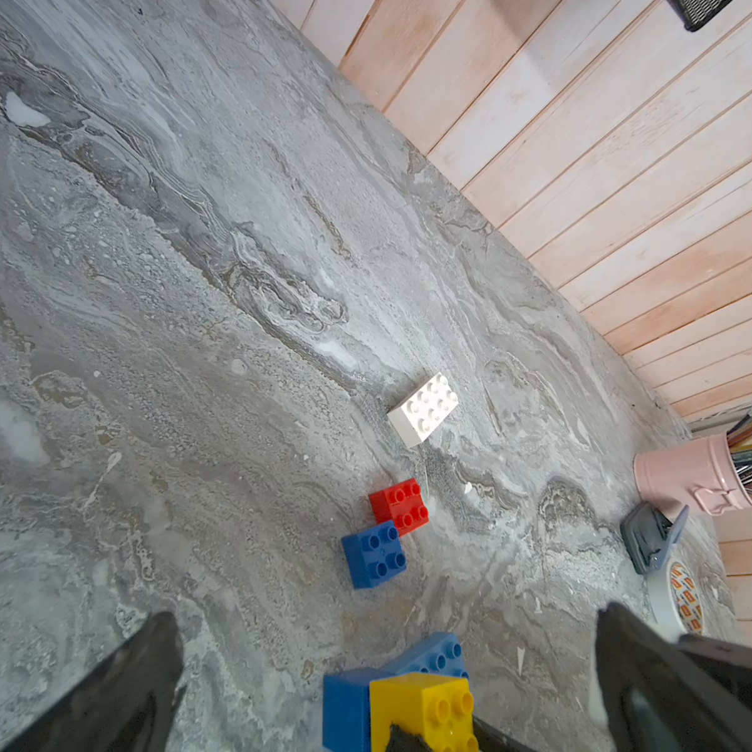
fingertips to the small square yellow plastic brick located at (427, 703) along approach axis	4.5 cm.
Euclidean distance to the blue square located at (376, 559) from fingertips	17.8 cm.
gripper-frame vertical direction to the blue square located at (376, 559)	Down.
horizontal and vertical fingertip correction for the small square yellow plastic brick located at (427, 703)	Right by 1.7 cm; down by 11.5 cm.
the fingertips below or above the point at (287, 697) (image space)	Above.
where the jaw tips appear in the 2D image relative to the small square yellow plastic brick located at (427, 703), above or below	Above.
